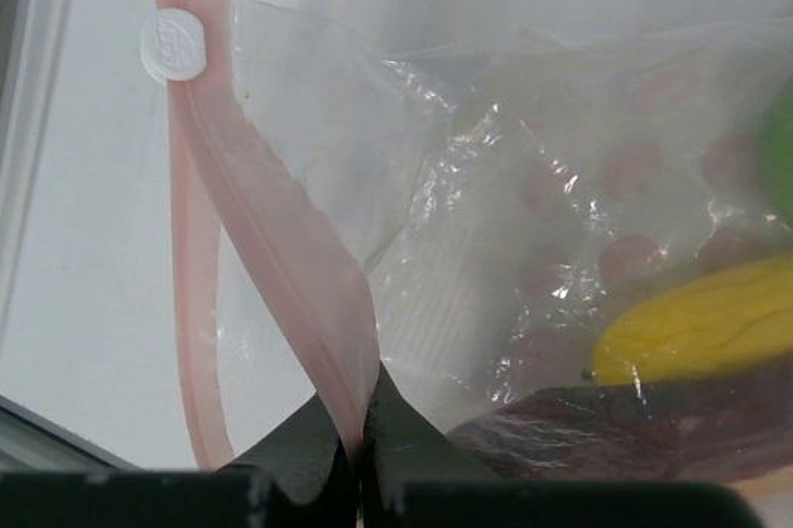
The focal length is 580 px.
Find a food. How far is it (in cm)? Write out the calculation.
Position in the image: (753, 312)
Edges: (703, 277), (726, 370)
Size in the image = √((726 - 703)² + (370 - 277)²) = 96 px
True size ≈ 4.1 cm
Depth = focal length × true size / size in the image = 580 × 4.1 / 96 = 24.8 cm
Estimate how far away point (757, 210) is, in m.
0.239
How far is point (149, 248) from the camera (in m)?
0.301
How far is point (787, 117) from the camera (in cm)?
22.8
